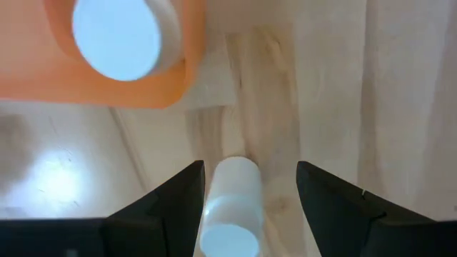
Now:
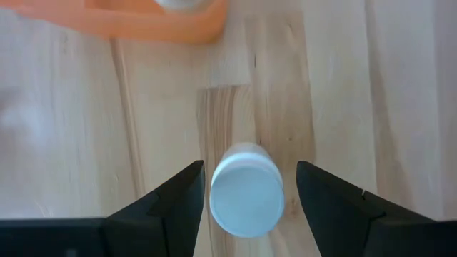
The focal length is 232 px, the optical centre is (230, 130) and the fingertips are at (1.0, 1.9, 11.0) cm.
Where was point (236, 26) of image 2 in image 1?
[218, 42]
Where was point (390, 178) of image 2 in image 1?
[370, 181]
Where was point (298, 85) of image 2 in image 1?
[285, 104]
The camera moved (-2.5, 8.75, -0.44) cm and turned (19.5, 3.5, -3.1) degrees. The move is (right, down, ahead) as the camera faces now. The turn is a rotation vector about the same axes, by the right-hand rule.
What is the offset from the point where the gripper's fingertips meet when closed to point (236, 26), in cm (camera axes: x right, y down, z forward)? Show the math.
Same point in image 1: (218, 42)
Lens distortion: small
With the camera's turn undone = (218, 42) rotated by (-19.5, -3.5, 3.1) degrees = (207, 124)
Shift in y = 124 − 26 = 98 px
Pixels from centre = 124 − 130 = -6 px
Depth = (focal length × move down − pixels from centre × move ahead) ÷ shift = (232 × 8.75 − (-6) × (-0.44)) ÷ 98 = (2030 − 2.64) ÷ 98 = 2027.36 ÷ 98 = 20.7 cm
Right of the camera = (x − centre x) × depth ÷ focal length = (236 − 230) × 20.7 ÷ 232 = 0.5 cm
Down from the camera = (y − centre y) × depth ÷ focal length = (26 − 130) × 20.7 ÷ 232 = -9.3 cm
From the fingertips = (right, down, depth) − fingertips = (0.5, -9.3, 20.7) − (1.0, 1.9, 11.0) = (-0.5, -11.2, 9.7) cm
Between the fingers? no
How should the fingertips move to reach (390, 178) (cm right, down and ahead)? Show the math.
Same point in image 1: (370, 181)
Lens distortion: small
With the camera's turn undone = (370, 181) rotated by (-19.5, -3.5, 3.1) degrees = (365, 279)
Shift in y = 279 − 178 = 101 px
Pixels from centre = 279 − 130 = 149 px
Depth = (focal length × move down − pixels from centre × move ahead) ÷ shift = (232 × 8.75 − 149 × (-0.44)) ÷ 101 = (2030 − (-65.56)) ÷ 101 = 2095.56 ÷ 101 = 20.7 cm
Right of the camera ≈ 14.4 cm
Down from the camera ≈ 4.3 cm
From the fingertips = (right, down, depth) − fingertips = (14.4, 4.3, 20.7) − (1.0, 1.9, 11.0) = (13.4, 2.4, 9.7) cm
Between the fingers? no
